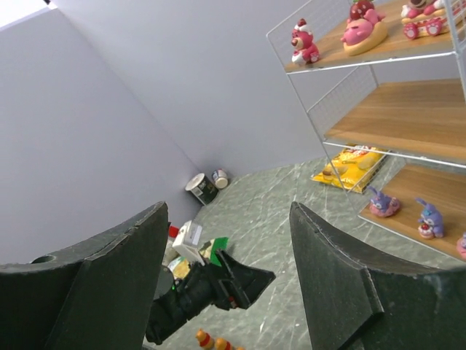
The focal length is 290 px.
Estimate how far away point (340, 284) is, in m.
0.074
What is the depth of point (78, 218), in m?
0.890
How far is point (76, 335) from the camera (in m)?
0.068
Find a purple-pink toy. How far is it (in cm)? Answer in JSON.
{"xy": [384, 205], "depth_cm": 63.1}
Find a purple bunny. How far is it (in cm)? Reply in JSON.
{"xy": [431, 220], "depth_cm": 53.6}
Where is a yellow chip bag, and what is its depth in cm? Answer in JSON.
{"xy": [353, 164], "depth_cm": 83.2}
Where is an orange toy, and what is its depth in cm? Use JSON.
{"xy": [204, 337], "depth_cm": 66.4}
